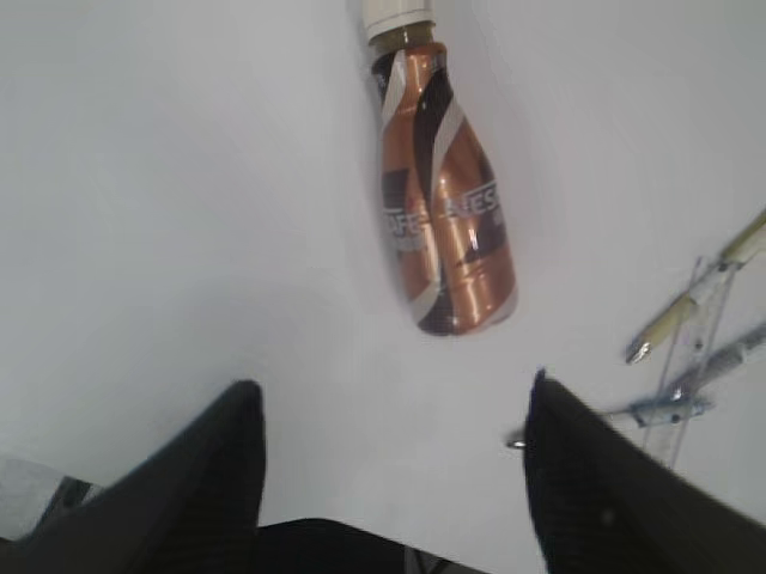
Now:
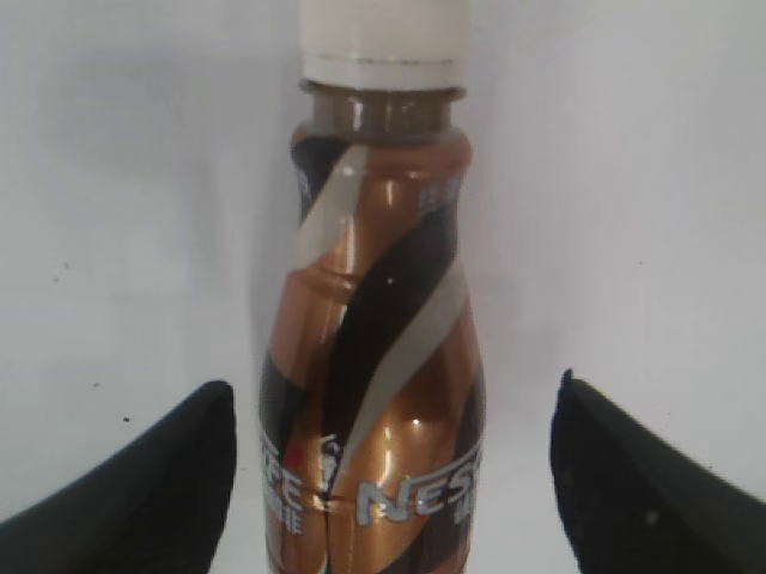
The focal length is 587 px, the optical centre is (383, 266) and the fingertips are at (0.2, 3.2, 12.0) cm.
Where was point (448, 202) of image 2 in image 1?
[443, 67]
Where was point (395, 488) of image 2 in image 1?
[459, 200]
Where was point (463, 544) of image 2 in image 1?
[505, 242]
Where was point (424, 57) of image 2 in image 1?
[414, 8]
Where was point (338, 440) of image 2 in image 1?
[427, 184]
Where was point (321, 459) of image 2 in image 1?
[422, 200]
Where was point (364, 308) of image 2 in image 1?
[421, 117]
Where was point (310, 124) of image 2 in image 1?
[377, 56]
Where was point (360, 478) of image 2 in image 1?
[442, 200]
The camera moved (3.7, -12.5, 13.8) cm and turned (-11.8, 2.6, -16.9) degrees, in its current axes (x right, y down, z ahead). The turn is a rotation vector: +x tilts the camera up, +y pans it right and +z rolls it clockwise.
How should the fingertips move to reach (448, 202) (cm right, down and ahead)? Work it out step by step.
In image 1: (443, 67)
Lens distortion: small
Without the rotation = (443, 67) rotated by (11.8, -2.6, 16.9) degrees = (500, -51)
Shift in y = -51 - 202 = -253 px
Pixels from centre = -51 - 266 = -317 px
Depth = (focal length * move down - pixels from centre * move ahead) / shift = (587 * (-12.5) - (-317) * 13.8) / (-253) = (-7337.5 - (-4374.6)) / (-253) = -2962.9 / (-253) = 11.7 cm
Right of the camera = (x - centre x) * depth / focal length = (448 - 383) * 11.7 / 587 = 1.3 cm
Down from the camera = (y - centre y) * depth / focal length = (202 - 266) * 11.7 / 587 = -1.3 cm
Offset = (right, down, depth) - fingertips = (1.3, -1.3, 11.7) - (0.2, 3.2, 12.0) = (1.1, -4.5, -0.3) cm
Would closing now pinch that exact spot? no
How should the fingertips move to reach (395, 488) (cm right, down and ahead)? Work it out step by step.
In image 1: (459, 200)
Lens distortion: small
Without the rotation = (459, 200) rotated by (11.8, -2.6, 16.9) degrees = (470, 98)
Shift in y = 98 - 488 = -390 px
Pixels from centre = 98 - 266 = -168 px
Depth = (focal length * move down - pixels from centre * move ahead) / shift = (587 * (-12.5) - (-168) * 13.8) / (-390) = (-7337.5 - (-2318.4)) / (-390) = -5019.1 / (-390) = 12.9 cm
Right of the camera = (x - centre x) * depth / focal length = (395 - 383) * 12.9 / 587 = 0.3 cm
Down from the camera = (y - centre y) * depth / focal length = (488 - 266) * 12.9 / 587 = 4.9 cm
Offset = (right, down, depth) - fingertips = (0.3, 4.9, 12.9) - (0.2, 3.2, 12.0) = (0.1, 1.7, 0.9) cm
Would closing now pinch that exact spot? no
